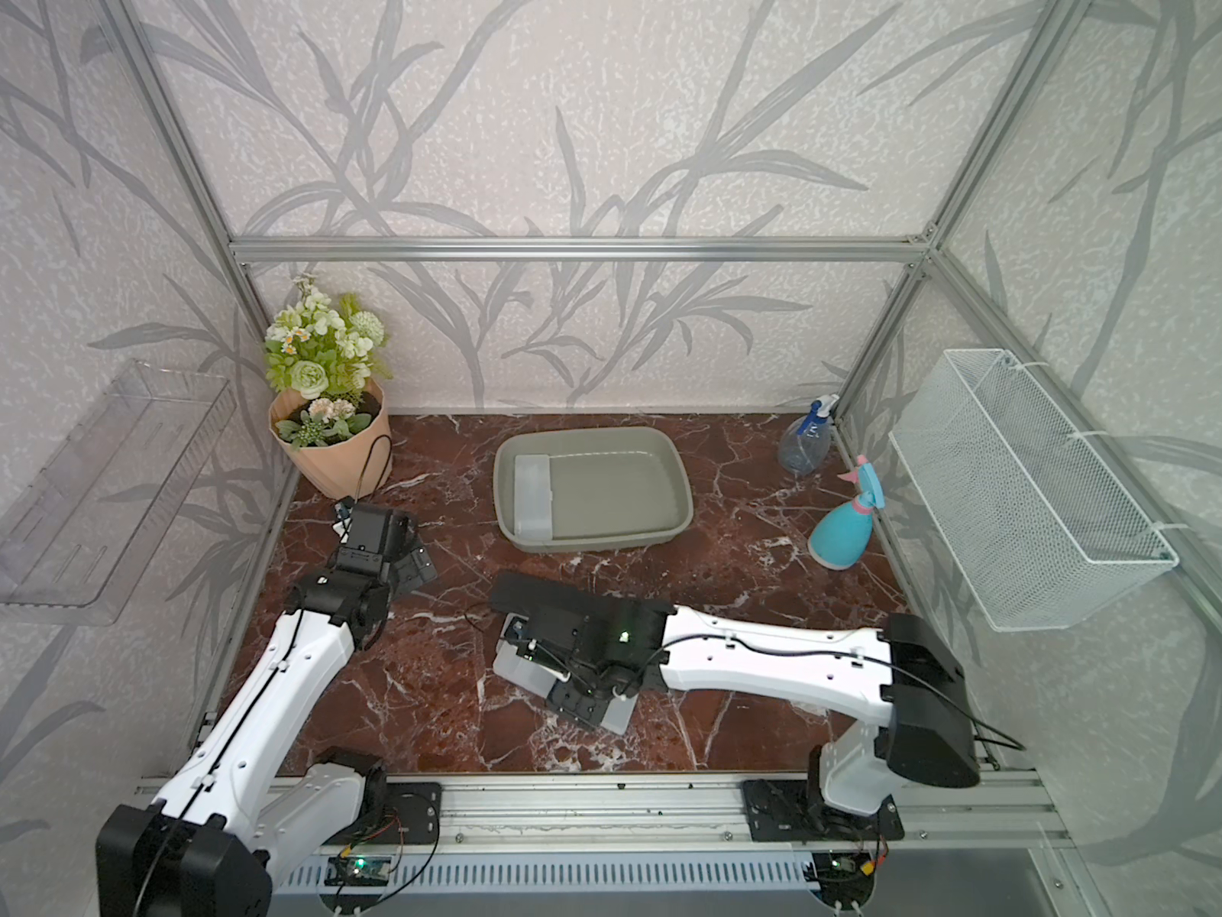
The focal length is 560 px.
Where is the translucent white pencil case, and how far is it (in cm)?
(531, 496), 106.6 cm
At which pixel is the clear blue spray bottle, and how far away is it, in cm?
(804, 449), 114.9 cm
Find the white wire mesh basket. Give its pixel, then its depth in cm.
(1019, 526), 78.8 cm
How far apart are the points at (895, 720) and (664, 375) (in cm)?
88.7
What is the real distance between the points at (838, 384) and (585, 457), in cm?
57.9
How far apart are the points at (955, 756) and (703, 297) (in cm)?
83.9
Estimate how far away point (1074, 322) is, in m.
0.73
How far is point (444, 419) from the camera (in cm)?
123.1
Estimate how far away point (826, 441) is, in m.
1.08
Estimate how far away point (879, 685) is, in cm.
42.8
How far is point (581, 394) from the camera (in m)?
1.25
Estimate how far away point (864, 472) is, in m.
0.88
